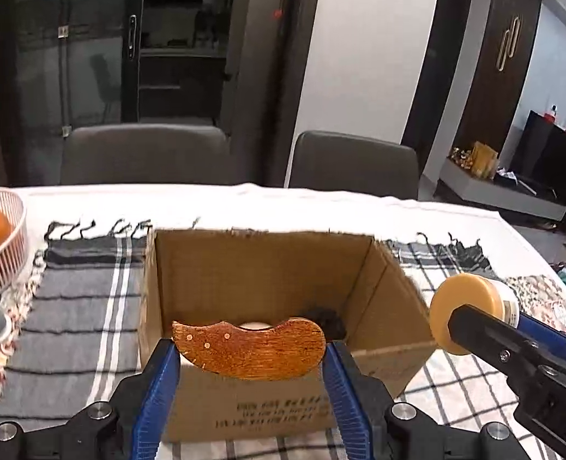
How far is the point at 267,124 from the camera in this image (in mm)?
1686

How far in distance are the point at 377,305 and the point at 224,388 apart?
0.198 m

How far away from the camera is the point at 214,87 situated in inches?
121.33

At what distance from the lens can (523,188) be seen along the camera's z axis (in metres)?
2.649

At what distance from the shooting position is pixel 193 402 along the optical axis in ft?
0.699

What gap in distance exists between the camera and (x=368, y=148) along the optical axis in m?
0.826

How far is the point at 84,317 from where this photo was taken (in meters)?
0.357

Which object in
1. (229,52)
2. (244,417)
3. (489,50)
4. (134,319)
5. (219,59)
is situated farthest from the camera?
(219,59)

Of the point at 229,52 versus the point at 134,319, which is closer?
the point at 134,319

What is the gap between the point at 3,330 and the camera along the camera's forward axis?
0.295 m

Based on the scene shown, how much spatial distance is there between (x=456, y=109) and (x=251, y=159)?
78.93 inches

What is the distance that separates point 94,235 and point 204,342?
0.479 metres

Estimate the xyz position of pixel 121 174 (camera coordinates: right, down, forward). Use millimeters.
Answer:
(-337, -124, 646)

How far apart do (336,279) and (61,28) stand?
156.5cm

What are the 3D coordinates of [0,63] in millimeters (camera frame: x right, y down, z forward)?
(-1300, -854, 1021)

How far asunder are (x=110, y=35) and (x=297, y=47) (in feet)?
2.684

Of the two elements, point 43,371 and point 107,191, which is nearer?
point 43,371

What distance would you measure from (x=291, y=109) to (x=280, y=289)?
4.125ft

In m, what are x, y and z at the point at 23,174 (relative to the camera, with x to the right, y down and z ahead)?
(-1.376, -0.339, 1.396)

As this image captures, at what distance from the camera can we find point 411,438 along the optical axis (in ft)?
0.195

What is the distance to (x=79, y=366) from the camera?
0.300 meters

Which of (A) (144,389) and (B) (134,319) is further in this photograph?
(B) (134,319)

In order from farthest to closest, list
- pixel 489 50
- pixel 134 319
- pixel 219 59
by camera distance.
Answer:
pixel 219 59 > pixel 489 50 > pixel 134 319
